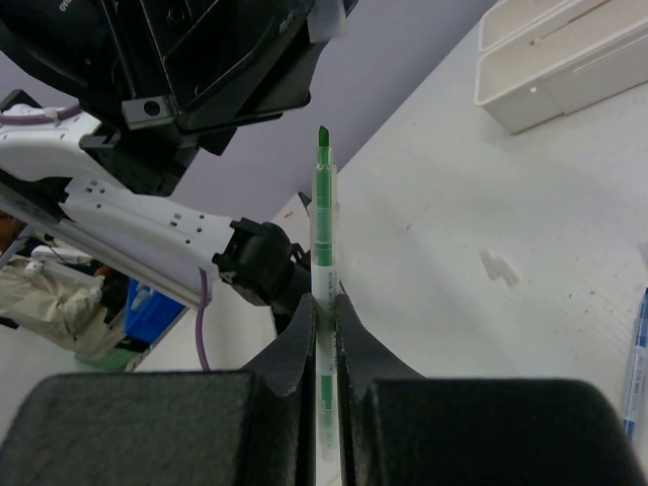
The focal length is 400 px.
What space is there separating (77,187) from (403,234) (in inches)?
15.01

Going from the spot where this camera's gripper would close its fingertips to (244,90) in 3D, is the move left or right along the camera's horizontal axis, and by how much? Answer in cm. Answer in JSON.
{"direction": "left", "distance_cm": 2.8}

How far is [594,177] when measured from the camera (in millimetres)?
350

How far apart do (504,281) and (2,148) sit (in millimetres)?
476

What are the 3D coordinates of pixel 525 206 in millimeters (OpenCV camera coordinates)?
(190, -42, 387)

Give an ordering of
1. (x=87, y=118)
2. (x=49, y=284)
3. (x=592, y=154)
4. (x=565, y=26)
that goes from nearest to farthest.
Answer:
(x=87, y=118)
(x=592, y=154)
(x=565, y=26)
(x=49, y=284)

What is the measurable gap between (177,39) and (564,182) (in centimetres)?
35.5

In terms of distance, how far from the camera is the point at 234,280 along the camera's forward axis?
0.456 meters

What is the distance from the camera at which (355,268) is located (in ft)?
1.742

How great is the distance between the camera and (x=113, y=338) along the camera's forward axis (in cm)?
153.6

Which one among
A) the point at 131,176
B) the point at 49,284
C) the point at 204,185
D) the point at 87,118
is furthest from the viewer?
the point at 49,284

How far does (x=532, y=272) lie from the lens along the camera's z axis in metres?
0.345

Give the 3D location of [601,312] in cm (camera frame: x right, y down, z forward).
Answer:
(19.7, 4.6, 28.8)

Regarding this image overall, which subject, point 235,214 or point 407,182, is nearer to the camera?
point 407,182

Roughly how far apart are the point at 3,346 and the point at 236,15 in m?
2.978

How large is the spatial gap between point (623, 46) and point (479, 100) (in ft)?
0.424

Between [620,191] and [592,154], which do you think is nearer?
[620,191]

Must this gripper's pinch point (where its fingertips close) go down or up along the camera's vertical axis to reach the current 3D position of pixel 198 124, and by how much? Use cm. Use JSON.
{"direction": "up", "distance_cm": 6.6}

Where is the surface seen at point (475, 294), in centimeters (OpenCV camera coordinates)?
(13.5, 4.2, 37.5)

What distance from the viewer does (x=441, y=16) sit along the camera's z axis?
674 millimetres

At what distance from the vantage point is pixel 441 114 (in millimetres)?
581

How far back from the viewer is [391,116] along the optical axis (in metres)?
0.691

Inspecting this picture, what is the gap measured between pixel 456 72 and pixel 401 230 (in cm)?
29.3

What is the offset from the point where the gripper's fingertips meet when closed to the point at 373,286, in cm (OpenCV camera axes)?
(5.1, 2.7, 33.7)

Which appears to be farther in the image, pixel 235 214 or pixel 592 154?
pixel 235 214

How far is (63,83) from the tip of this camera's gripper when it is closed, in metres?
0.195

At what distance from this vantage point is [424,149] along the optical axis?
565 mm
